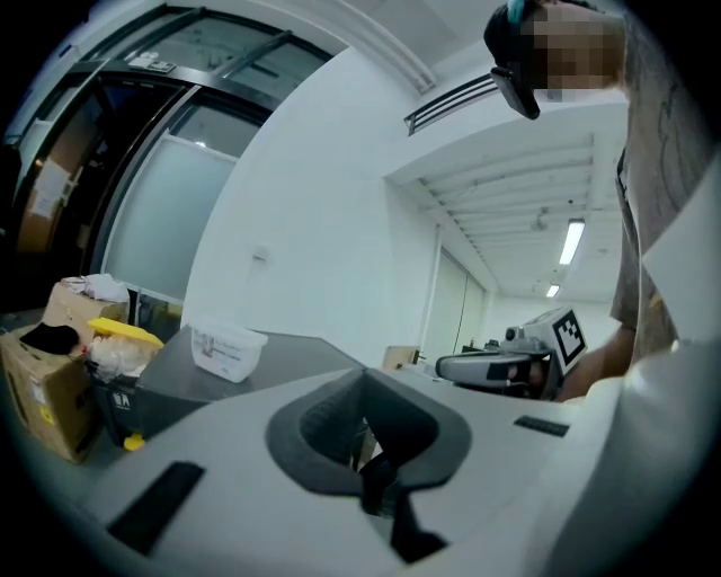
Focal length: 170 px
How far back from the lens is the spot at pixel x=496, y=286? Report lengths in m. Reply in plain English.
=> Looking through the camera, the spot at pixel x=496, y=286 is about 4.33 m away.
The spot at pixel x=472, y=301 is how far from the camera? Report lengths in m. Reply in plain English.
=> Looking through the camera, the spot at pixel x=472, y=301 is about 3.71 m away.
Which of the spot at pixel x=242, y=231 and the spot at pixel x=514, y=237 is at the greater distance from the camera? Reply in plain English.
=> Of the spot at pixel x=242, y=231 and the spot at pixel x=514, y=237, the camera is farther from the spot at pixel x=514, y=237.
how far away is the spot at pixel x=514, y=237 from the spot at pixel x=435, y=346
Report lengths in m. Reply in plain English.
=> The estimated distance from the spot at pixel x=514, y=237 to the spot at pixel x=435, y=346 is 2.22 m.
please estimate depth for the spot at pixel x=404, y=342
Report lengths in m. Reply in plain English.
=> The distance from the camera to the spot at pixel x=404, y=342 is 1.89 m.
I'd like to know the distance between the spot at pixel x=444, y=237 and the spot at pixel x=496, y=286. Report lengths in m. Reply in plain English.
=> Between the spot at pixel x=444, y=237 and the spot at pixel x=496, y=286, the distance is 3.43 m.
Tell me if the spot at pixel x=444, y=237 is beyond 1 m from the camera. (yes/no)
=> Yes.
